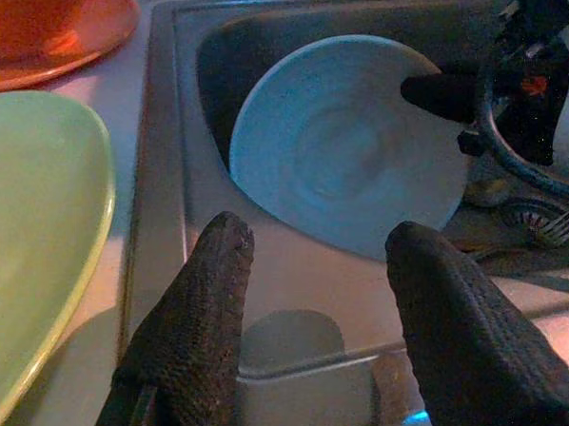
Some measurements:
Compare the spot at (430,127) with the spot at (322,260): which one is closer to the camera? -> spot at (322,260)
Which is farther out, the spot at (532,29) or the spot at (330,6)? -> spot at (330,6)
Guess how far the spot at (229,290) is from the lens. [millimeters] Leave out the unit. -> 77
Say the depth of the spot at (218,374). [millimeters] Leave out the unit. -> 65
